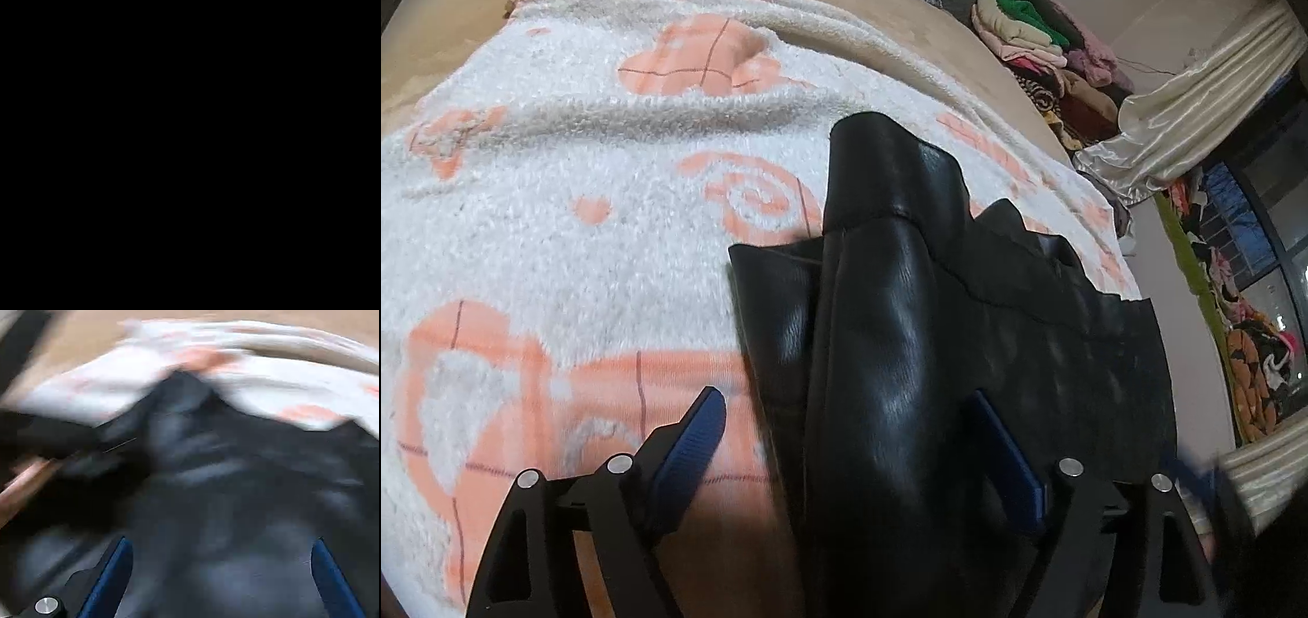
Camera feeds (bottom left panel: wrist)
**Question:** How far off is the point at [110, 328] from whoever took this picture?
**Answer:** Roughly 69.7 cm.

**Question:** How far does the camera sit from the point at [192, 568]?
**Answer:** The depth is 17.8 cm.

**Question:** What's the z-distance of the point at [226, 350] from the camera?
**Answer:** Somewhere near 45.6 cm.

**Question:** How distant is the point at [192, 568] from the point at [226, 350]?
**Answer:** I get 36.5 cm.

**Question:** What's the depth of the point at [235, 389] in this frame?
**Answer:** It's 38.8 cm away.

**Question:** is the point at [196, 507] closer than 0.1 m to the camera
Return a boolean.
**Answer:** false

